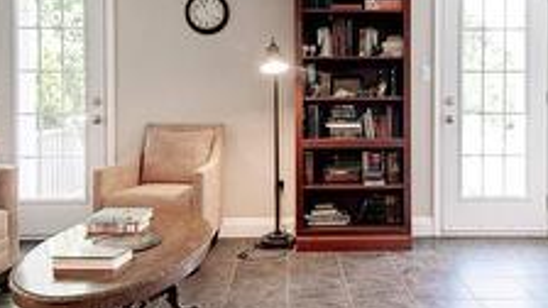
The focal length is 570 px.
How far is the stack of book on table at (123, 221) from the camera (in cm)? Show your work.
Opposite edges: (87, 221), (152, 221)
Real span ≈ 26.5 cm
Span in pixels = 152 − 87 = 65 px
Depth = focal length × real span ÷ span in pixels = 570 × 26.5 ÷ 65 = 232.4 cm
